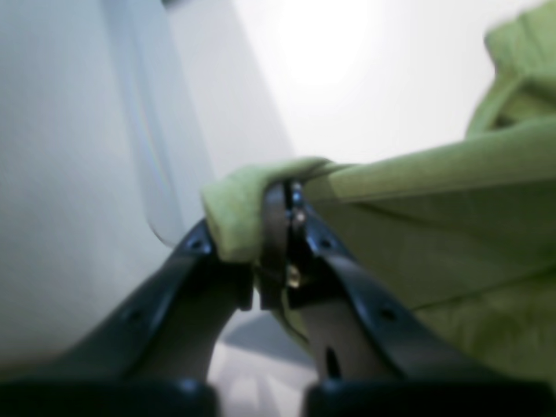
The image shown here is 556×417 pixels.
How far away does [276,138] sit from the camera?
0.441m

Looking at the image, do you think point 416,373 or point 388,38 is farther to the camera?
point 388,38

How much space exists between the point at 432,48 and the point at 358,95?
109mm

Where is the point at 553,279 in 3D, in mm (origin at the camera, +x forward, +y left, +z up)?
(290, -248, -64)

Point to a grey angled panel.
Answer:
[4, 174]

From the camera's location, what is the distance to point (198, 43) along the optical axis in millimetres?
540

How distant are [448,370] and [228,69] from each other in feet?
1.728

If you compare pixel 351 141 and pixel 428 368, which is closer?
pixel 428 368

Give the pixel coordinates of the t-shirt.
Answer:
(467,191)

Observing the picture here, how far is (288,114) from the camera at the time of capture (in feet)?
1.468

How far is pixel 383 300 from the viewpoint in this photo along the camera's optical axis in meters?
0.067

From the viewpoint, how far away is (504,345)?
0.283 m

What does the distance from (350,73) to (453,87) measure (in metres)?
0.130

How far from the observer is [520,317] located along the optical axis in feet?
0.937

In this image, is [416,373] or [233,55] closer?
[416,373]

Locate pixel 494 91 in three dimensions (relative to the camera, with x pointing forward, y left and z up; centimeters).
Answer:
(37.1, -24.8, 13.5)

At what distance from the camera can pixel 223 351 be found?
377 millimetres

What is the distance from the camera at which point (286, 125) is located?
1.454 feet

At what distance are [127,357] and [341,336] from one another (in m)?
0.045
